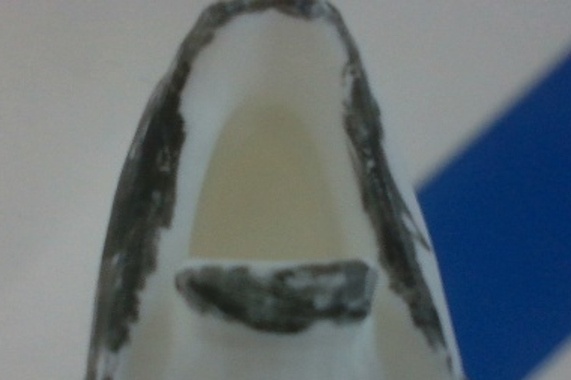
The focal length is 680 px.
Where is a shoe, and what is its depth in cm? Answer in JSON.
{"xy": [275, 361], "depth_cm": 9.3}
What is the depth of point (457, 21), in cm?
32.4
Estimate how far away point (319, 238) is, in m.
0.12
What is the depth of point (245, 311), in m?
0.10
